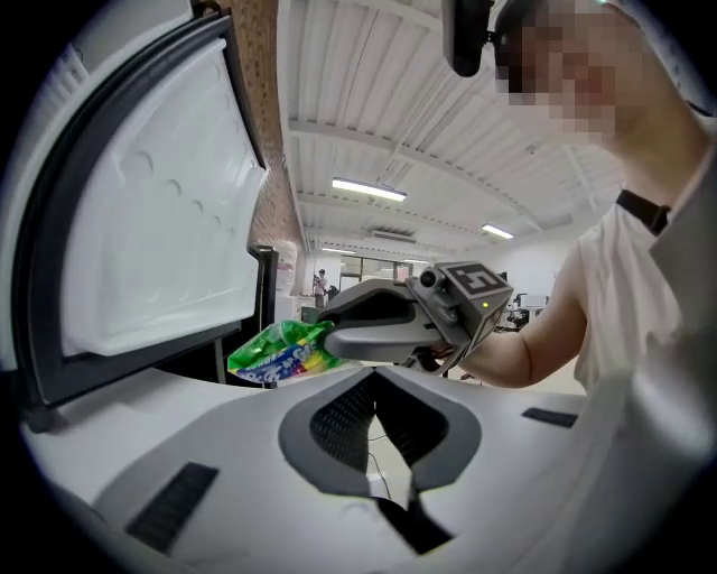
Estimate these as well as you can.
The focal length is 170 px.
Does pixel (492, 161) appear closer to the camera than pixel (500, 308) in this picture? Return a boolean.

false

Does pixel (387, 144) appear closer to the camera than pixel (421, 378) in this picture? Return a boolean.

false

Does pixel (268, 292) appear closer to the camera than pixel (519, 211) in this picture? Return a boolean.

true

